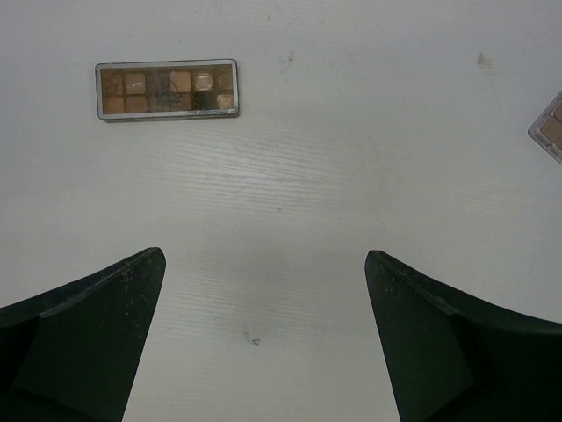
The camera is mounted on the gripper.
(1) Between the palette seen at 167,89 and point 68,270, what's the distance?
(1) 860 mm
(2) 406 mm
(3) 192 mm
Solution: (3)
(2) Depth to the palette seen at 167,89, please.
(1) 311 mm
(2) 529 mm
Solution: (1)
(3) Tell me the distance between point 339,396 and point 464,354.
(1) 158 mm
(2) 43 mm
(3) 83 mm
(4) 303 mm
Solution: (4)
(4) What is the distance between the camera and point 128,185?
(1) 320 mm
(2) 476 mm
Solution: (1)
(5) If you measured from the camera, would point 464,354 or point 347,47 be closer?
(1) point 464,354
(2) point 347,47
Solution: (1)
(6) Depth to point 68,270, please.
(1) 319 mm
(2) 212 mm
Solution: (1)
